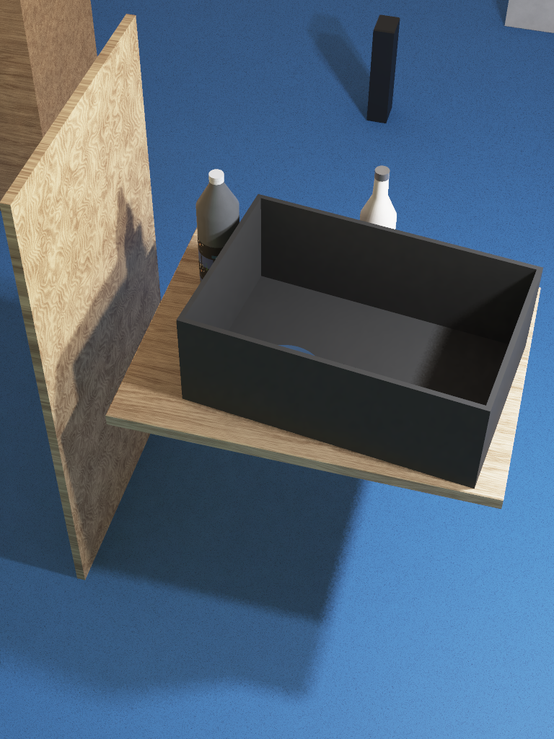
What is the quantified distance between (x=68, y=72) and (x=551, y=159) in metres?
1.573

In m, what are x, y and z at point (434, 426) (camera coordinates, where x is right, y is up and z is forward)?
(0.284, -0.102, 2.169)

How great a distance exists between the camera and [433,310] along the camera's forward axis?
8.254 feet

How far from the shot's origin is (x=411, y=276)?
247.4cm

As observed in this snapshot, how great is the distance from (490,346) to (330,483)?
70.2cm

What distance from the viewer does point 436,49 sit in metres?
4.388

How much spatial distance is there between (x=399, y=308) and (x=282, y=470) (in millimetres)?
684

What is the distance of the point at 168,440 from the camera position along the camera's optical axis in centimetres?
312.2

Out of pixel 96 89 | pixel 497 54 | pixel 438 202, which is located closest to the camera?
pixel 96 89

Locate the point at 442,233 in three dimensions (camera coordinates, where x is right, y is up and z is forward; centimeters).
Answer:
(50.7, 41.7, 368.9)

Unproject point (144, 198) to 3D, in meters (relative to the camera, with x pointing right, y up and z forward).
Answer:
(-0.297, 0.383, 2.702)

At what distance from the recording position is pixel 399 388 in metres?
2.135

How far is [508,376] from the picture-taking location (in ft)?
7.415

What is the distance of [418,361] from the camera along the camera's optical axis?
2.466 metres

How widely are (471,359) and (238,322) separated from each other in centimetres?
49.2

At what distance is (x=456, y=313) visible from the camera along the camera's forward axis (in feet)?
8.192

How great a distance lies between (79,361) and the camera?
2.493 metres

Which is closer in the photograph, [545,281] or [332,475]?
[332,475]

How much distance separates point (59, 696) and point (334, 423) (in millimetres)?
916

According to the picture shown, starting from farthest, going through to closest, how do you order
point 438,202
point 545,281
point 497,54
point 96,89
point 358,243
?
point 497,54 → point 438,202 → point 545,281 → point 358,243 → point 96,89

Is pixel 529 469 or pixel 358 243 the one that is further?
pixel 529 469

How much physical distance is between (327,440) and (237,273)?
0.412 m

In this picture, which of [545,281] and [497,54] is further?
[497,54]
